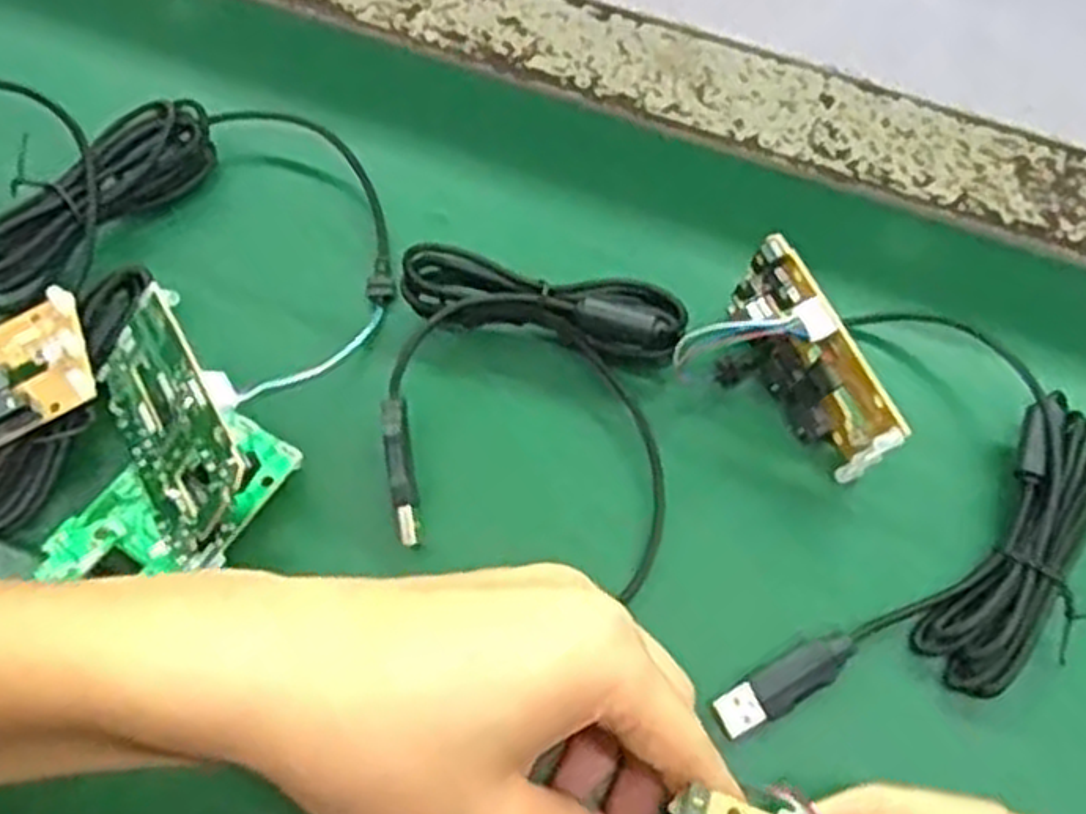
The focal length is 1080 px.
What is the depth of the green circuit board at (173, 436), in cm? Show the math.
Edges: (151, 283), (201, 554)
True size ≈ 8.5 cm
Apparent size = sqrt((201 - 151)^2 + (554 - 283)^2) = 276 px
Depth = focal length * true size / apparent size = 1080 * 8.5 / 276 = 33.3 cm
